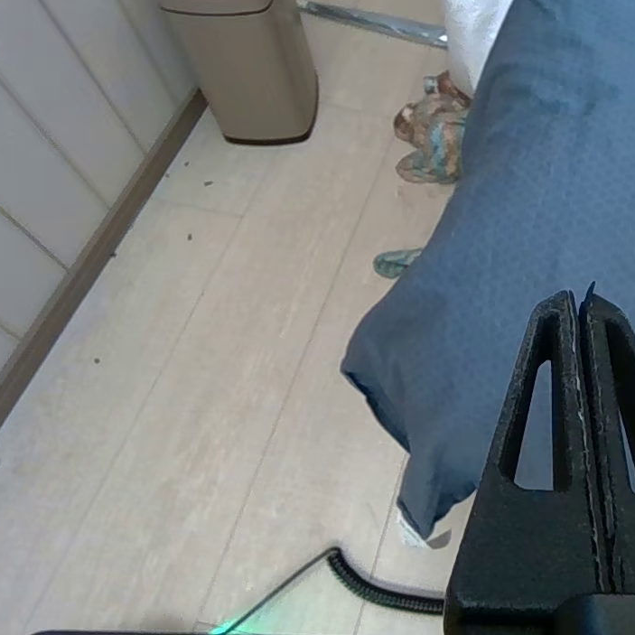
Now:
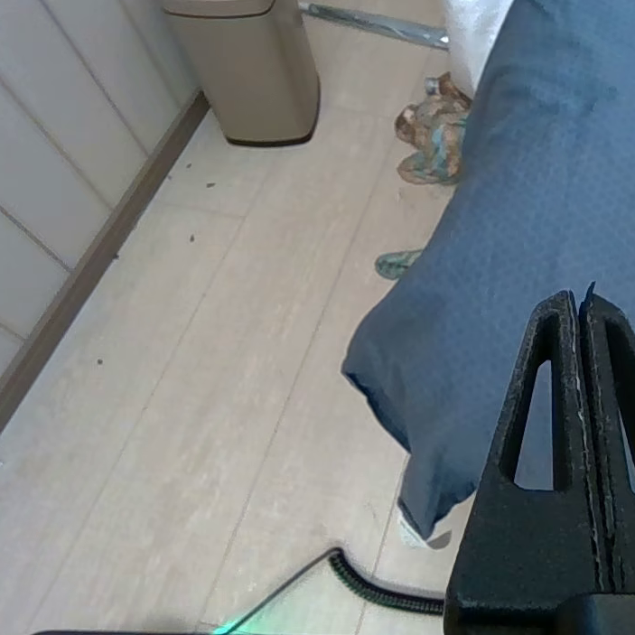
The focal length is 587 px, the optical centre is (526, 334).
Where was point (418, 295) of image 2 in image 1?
[418, 294]
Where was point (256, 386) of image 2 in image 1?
[255, 385]
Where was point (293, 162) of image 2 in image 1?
[291, 160]
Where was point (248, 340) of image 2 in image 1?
[247, 339]
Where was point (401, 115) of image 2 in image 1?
[400, 113]
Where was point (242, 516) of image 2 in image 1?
[240, 515]
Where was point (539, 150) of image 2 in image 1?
[540, 148]
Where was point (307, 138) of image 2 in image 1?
[305, 137]
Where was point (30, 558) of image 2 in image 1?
[27, 558]
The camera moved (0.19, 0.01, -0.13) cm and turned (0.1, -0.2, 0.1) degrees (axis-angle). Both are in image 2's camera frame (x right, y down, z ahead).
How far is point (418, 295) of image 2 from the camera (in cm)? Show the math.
Same point in image 1: (418, 294)
Lens distortion: small
Corrected for the turn = (418, 294) rotated by (-0.1, 0.2, -0.1) degrees = (420, 295)
Shift in x = 420 − 418 = 2 px, too small to triangulate
Estimated depth ≈ 39.6 cm
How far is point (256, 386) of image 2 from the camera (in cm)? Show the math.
Same point in image 1: (255, 385)
Lens distortion: small
Corrected for the turn = (255, 385) rotated by (-0.1, 0.2, -0.1) degrees = (258, 386)
Shift in x = 258 − 256 = 2 px, too small to triangulate
Estimated depth ≈ 99.2 cm
